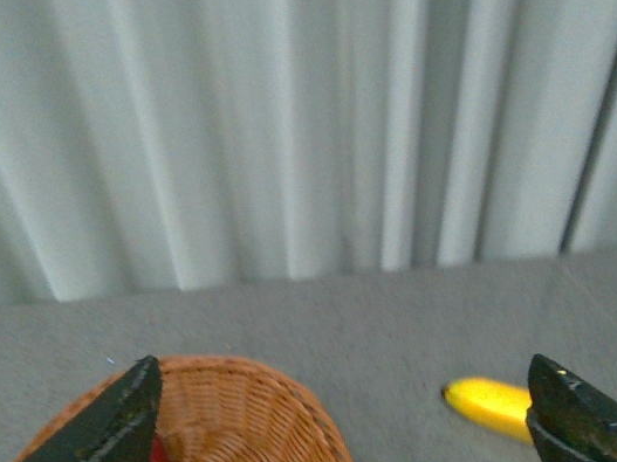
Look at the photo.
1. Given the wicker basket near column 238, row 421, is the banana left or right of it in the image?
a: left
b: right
b
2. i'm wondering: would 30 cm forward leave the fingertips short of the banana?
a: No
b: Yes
a
